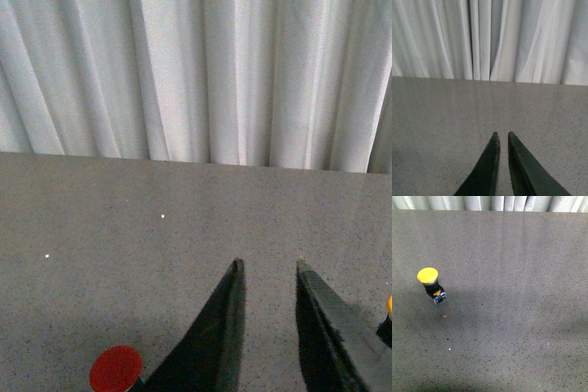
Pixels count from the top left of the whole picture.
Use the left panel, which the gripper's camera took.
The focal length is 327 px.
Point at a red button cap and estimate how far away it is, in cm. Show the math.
Position in the image: (114, 369)
Opposite edges: (90, 368), (142, 368)
Apparent size = 142 - 90 = 52 px
Physical size: about 3.6 cm
Distance = focal length * physical size / apparent size = 327 * 3.6 / 52 = 22.6 cm
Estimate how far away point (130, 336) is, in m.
0.343
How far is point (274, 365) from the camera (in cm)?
31.7
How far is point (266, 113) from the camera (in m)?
0.668
